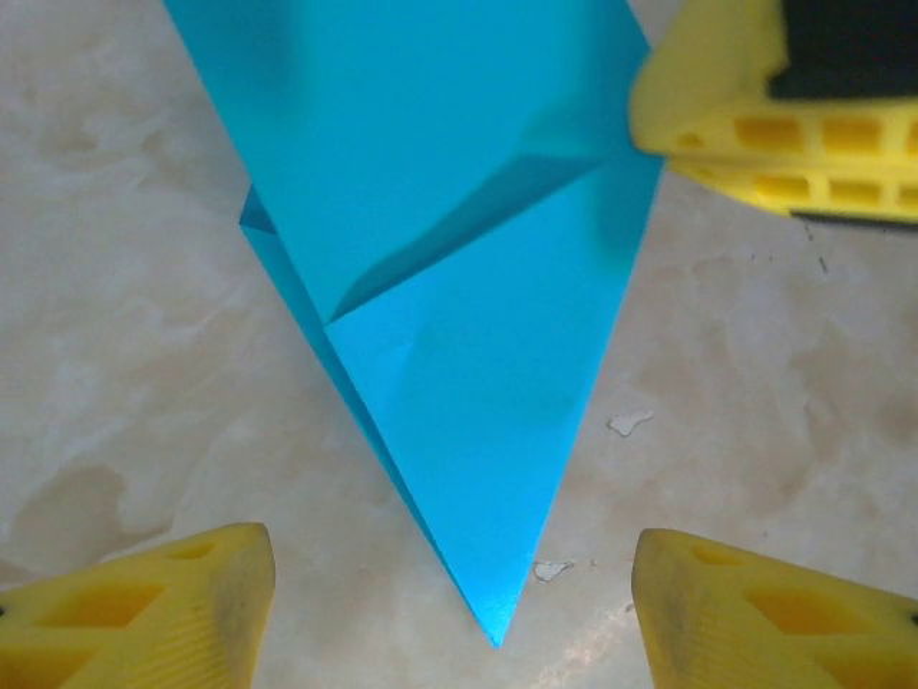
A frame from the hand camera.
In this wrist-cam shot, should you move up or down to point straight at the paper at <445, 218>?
I'd say up.
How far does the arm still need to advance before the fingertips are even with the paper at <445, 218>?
It's 4.2 cm.
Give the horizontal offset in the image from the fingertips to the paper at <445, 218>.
My estimate is 0.2 cm to the left.
